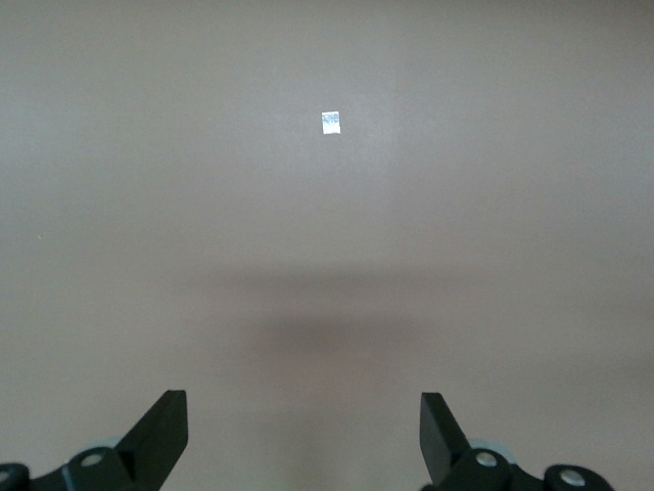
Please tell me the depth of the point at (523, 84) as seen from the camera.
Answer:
550mm
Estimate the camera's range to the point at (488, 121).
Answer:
559mm
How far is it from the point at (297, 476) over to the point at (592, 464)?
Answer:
479mm
